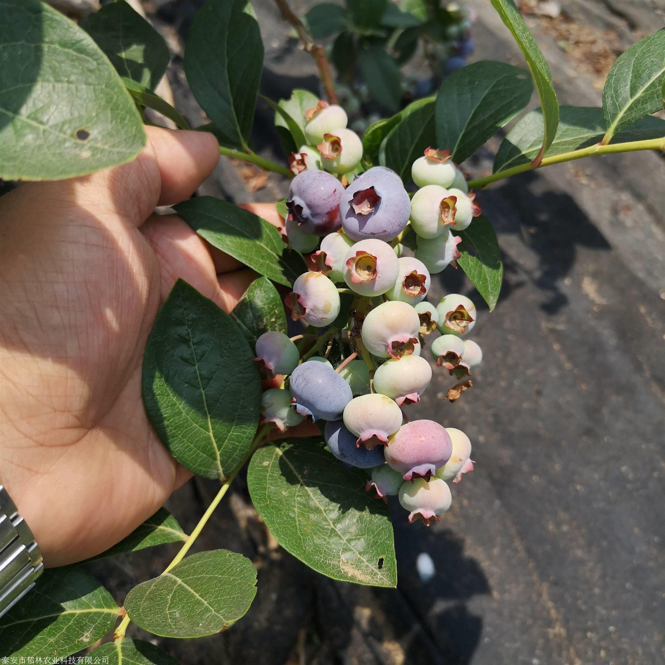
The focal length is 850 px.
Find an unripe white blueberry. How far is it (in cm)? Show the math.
Position in the image: (372, 419)
Endpoints: (342, 416), (401, 421)
Size in the image = sqrt((401 - 342)^2 + (421 - 416)^2) = 59 px
Physical size ≈ 1.5 cm
Distance = focal length * physical size / size in the image = 850 * 1.5 / 59 = 21.6 cm
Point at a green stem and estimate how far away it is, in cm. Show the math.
Position in the image: (205, 519)
Endpoints: (117, 638), (271, 425)
Size in the image = sqrt((271 - 117)^2 + (638 - 425)^2) = 263 px
Physical size ≈ 8.0 cm
Distance = focal length * physical size / size in the image = 850 * 8.0 / 263 = 25.9 cm
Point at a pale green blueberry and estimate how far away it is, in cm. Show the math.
Position in the image: (403, 379)
Endpoints: (374, 387), (431, 371)
Size in the image = sqrt((431 - 374)^2 + (387 - 371)^2) = 59 px
Physical size ≈ 1.5 cm
Distance = focal length * physical size / size in the image = 850 * 1.5 / 59 = 21.6 cm
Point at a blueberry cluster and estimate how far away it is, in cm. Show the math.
Position in the image: (372, 315)
Endpoints: (339, 109), (409, 518)
Size in the image = sqrt((409 - 339)^2 + (518 - 109)^2) = 415 px
Physical size ≈ 11.1 cm
Distance = focal length * physical size / size in the image = 850 * 11.1 / 415 = 22.7 cm
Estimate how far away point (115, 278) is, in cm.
24.8
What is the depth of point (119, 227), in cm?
25.1
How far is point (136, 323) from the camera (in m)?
0.258
